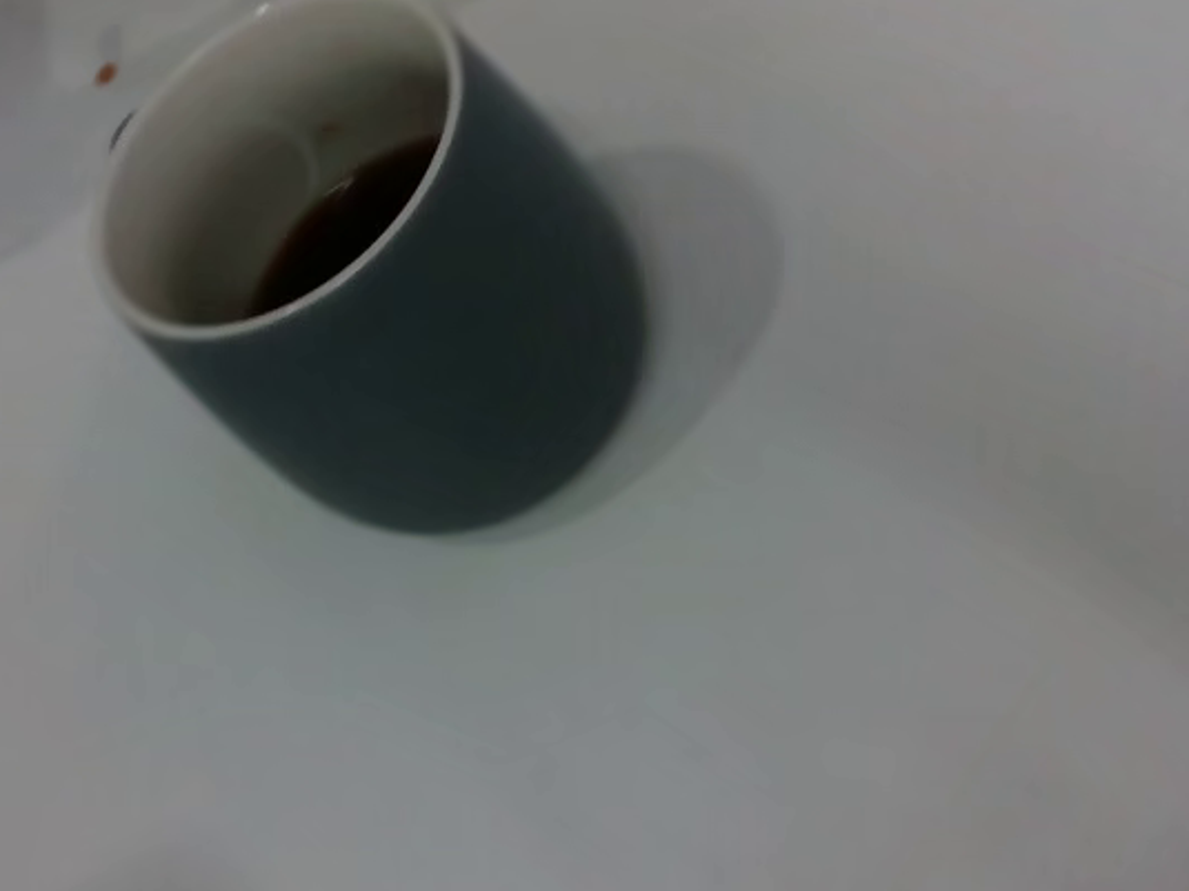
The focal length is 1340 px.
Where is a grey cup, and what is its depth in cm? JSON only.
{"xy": [387, 289], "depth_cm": 22.8}
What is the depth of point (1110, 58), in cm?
27.7
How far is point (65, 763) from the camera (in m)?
0.32
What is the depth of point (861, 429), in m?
0.27
